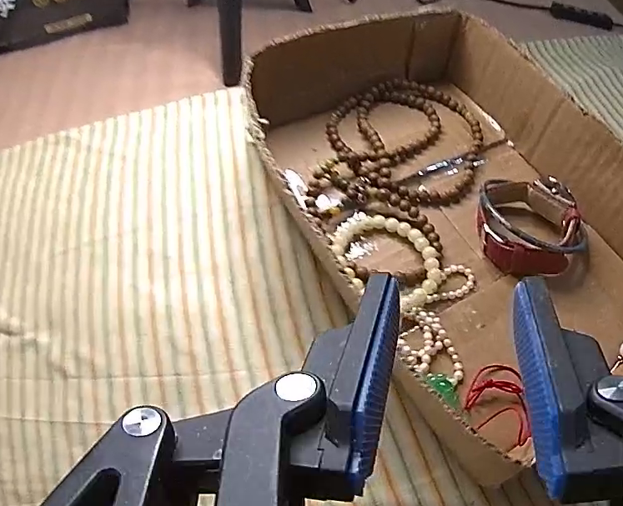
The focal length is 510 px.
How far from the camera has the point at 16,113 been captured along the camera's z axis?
35.4 cm

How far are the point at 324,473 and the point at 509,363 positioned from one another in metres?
0.191

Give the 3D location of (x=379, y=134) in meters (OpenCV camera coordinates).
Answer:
(0.043, -0.076, 0.324)

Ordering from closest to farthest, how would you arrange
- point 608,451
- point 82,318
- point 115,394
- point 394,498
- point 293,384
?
point 608,451
point 293,384
point 394,498
point 115,394
point 82,318

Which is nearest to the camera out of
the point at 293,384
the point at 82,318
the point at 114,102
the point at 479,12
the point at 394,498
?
the point at 293,384

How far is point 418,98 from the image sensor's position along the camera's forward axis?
337 millimetres

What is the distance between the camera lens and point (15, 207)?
30.2 centimetres

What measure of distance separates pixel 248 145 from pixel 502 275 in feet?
0.586

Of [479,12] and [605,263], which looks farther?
[479,12]

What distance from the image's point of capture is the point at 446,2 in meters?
0.441

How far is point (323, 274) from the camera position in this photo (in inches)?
10.96

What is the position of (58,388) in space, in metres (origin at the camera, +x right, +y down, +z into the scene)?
(-0.136, 0.074, 0.242)

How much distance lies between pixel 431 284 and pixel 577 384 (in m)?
0.178

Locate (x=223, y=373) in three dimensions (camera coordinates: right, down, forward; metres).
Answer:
(-0.046, 0.060, 0.249)

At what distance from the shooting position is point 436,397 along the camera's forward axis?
0.579 feet

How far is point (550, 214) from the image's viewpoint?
276mm

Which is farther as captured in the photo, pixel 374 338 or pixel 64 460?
pixel 64 460

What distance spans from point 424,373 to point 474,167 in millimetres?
145

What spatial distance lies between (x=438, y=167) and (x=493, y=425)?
0.527 feet

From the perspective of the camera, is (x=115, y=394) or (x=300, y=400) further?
(x=115, y=394)

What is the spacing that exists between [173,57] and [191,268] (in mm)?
203

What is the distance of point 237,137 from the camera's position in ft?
1.094

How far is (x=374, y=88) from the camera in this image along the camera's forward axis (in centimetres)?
34.2
